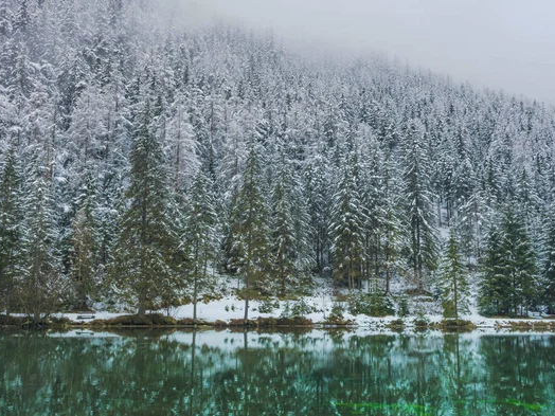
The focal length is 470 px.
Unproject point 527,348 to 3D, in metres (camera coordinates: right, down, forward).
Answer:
(15.22, 8.56, 28.19)

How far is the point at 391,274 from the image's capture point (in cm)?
5798

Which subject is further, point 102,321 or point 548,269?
point 548,269

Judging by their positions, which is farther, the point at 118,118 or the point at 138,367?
the point at 118,118

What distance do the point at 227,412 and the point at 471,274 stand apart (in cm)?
5676

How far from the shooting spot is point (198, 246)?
4327 centimetres

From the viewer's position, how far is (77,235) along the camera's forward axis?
4373cm

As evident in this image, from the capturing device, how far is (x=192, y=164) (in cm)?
6245

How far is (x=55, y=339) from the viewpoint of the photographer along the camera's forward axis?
30.0m

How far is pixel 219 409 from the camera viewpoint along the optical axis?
12.4m

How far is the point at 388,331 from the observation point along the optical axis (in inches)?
1655

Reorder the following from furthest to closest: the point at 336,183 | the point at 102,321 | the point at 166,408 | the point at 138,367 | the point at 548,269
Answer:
the point at 336,183
the point at 548,269
the point at 102,321
the point at 138,367
the point at 166,408

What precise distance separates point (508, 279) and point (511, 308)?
5469mm

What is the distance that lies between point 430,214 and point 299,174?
25240mm

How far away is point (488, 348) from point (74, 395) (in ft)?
78.4

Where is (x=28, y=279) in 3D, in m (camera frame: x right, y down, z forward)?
(-20.52, 5.93, 39.32)

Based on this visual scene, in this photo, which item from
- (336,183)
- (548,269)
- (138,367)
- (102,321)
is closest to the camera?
(138,367)

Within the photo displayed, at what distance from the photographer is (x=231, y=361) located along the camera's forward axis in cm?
2135

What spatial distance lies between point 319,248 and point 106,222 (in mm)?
28048

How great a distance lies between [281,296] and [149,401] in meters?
36.0

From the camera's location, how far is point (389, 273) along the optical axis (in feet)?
185

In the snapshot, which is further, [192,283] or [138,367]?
[192,283]

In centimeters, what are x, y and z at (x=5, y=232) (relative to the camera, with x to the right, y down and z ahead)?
(-2285, 205, 4026)
